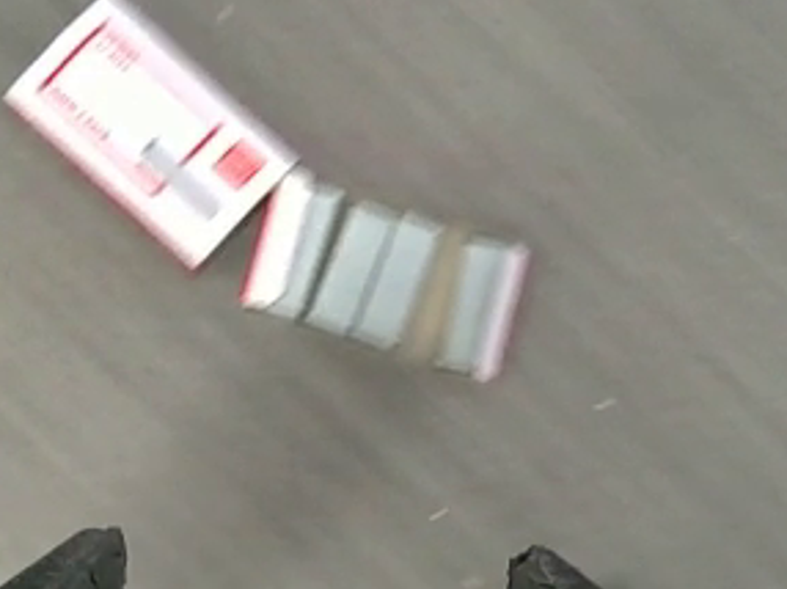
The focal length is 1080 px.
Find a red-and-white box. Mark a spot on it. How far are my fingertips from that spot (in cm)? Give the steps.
Where the fingertips would meet: at (311, 564), depth ≈ 14.9 cm
Red-and-white box: at (116, 97), depth ≈ 28.7 cm
Ahead = object depth - fingertip depth = 28.7 - 14.9 = 13.8 cm
Right of the fingertips ≈ -5.4 cm
Down from the fingertips ≈ -10.8 cm
Total distance = √(ahead² + right² + down²) = √(13.8² + (-5.4)² + (-10.8)²) = 18.3 cm
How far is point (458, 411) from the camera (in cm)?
30.6
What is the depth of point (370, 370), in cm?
30.4
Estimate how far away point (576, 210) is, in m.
0.312
